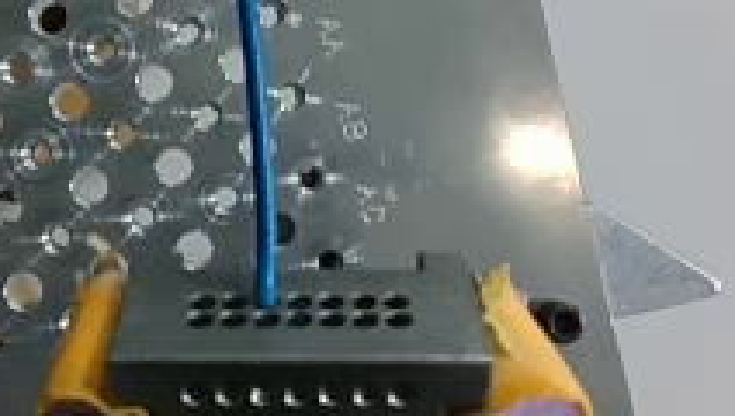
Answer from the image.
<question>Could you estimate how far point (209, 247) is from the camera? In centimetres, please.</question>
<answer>23.9 centimetres</answer>
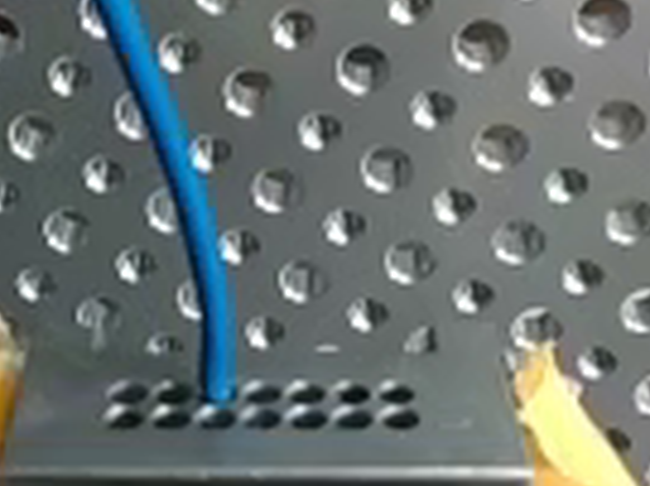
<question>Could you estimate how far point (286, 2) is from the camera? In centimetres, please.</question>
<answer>24.2 centimetres</answer>
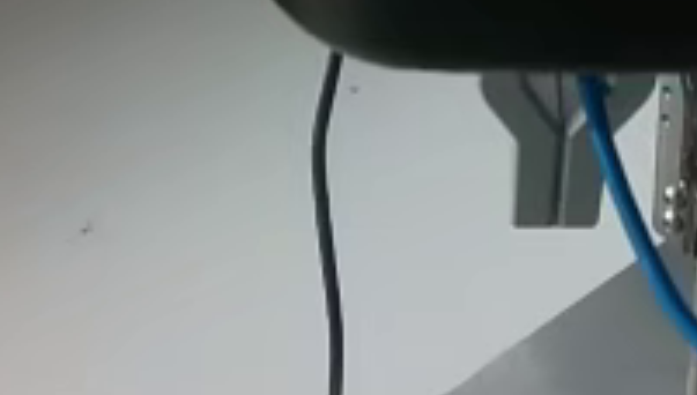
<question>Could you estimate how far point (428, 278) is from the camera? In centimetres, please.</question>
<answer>124.1 centimetres</answer>
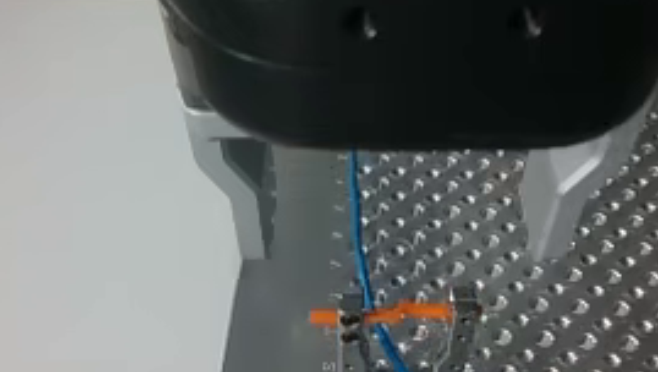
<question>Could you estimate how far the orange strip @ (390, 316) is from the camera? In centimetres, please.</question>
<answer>17.4 centimetres</answer>
